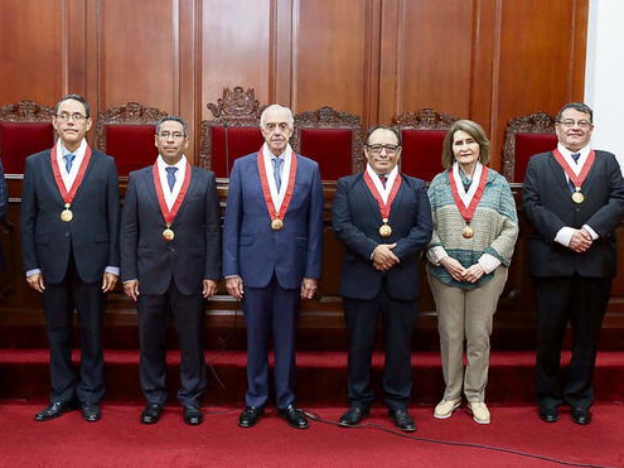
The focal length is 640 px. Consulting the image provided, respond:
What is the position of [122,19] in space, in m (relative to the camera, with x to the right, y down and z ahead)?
(-1.57, -1.78, 5.22)

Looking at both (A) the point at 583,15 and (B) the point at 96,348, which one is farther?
(A) the point at 583,15

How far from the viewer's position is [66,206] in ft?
9.15

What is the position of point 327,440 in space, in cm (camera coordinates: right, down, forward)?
(6, 88, 271)

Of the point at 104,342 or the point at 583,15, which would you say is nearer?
the point at 104,342

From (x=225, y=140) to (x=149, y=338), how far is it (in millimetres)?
2574

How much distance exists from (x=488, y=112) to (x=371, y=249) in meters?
3.18

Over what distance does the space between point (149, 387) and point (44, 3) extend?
377cm

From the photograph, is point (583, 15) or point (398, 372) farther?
point (583, 15)

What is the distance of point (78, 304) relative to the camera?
2.85 m

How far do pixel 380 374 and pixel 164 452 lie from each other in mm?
1162

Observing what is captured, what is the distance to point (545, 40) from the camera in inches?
215

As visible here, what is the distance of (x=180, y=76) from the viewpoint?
5.27m

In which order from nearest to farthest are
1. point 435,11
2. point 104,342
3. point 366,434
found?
point 366,434 < point 104,342 < point 435,11

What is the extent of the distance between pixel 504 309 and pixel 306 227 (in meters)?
1.33

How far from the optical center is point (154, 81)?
207 inches

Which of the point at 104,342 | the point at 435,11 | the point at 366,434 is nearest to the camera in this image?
the point at 366,434

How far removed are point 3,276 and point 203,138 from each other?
7.48 ft

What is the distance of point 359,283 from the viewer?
9.29ft

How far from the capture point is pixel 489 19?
5421mm

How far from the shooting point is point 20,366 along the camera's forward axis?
307 centimetres

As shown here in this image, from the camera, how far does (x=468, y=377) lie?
301 cm

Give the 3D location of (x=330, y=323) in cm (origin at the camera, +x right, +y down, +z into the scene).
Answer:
(10, 48, 341)
